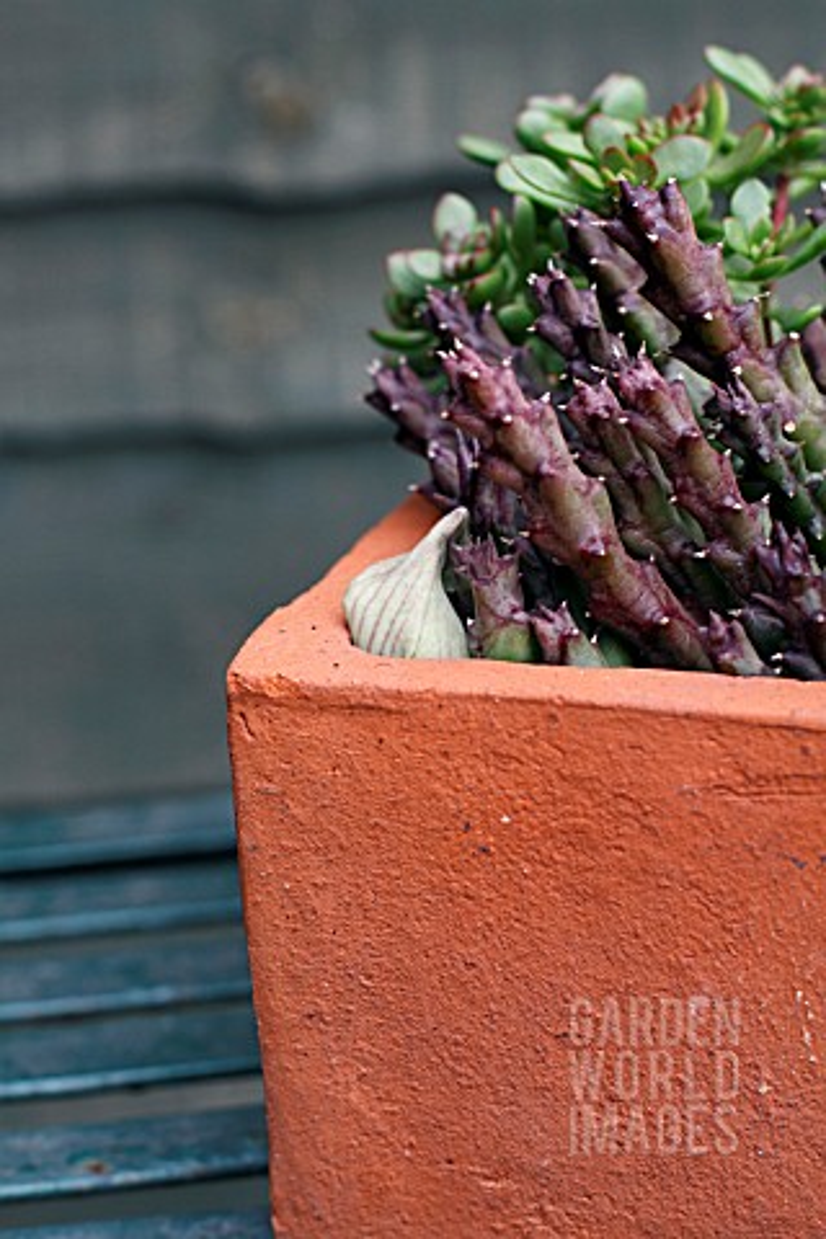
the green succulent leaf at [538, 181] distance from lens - 561 mm
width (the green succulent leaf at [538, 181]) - 8 mm
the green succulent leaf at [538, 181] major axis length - 18 mm
